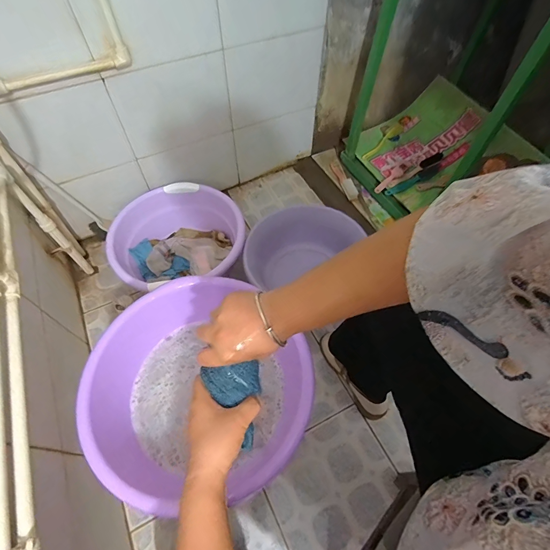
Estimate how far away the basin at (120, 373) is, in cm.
57.4
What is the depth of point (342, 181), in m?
1.261
